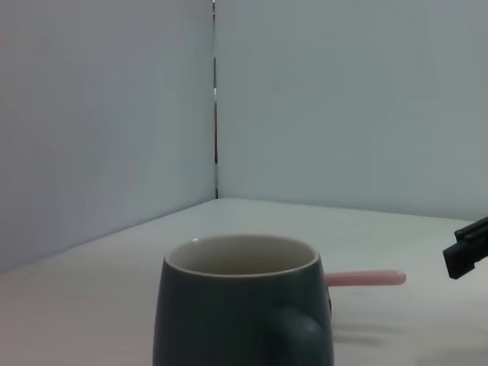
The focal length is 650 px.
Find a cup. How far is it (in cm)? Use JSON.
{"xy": [244, 316], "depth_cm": 27.1}
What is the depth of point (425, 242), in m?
0.678
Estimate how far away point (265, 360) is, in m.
0.270
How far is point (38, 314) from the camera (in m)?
0.495
